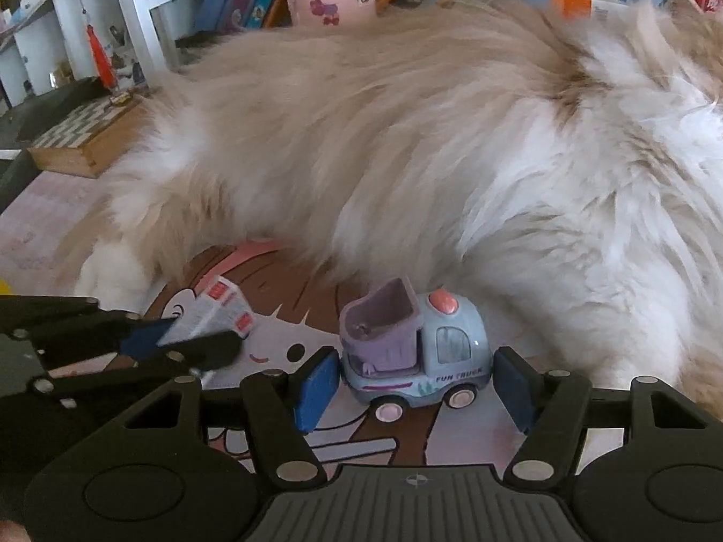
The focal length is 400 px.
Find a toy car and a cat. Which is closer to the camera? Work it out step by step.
Toy car: pixel (412, 349), depth ≈ 12.2 cm
Cat: pixel (579, 172), depth ≈ 15.2 cm
Compare the depths: 12.2 < 15.2
Answer: toy car
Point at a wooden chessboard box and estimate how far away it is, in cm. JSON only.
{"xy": [99, 131], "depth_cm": 35.0}
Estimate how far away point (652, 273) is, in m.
0.141
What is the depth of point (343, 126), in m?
0.174
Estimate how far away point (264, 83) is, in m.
0.193
